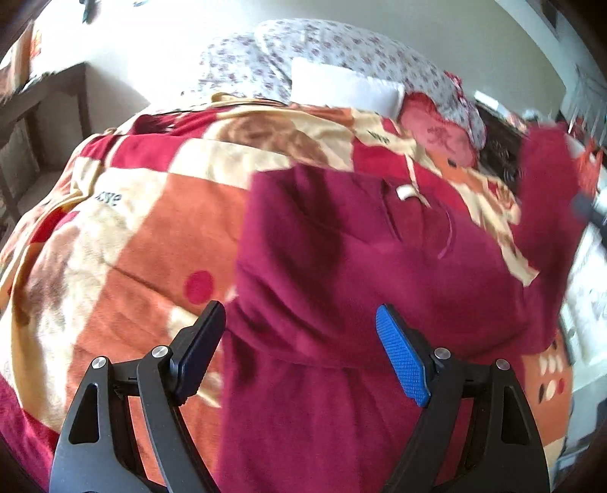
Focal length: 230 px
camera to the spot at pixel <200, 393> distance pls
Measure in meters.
roughly 0.137 m
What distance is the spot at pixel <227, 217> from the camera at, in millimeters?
roughly 235 mm
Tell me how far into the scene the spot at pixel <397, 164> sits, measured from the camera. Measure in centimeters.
roughly 41.9 cm
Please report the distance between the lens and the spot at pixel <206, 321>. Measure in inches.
roughly 3.6 in
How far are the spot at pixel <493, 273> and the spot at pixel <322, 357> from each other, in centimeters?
roughly 24.4 cm
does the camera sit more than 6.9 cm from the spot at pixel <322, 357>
yes
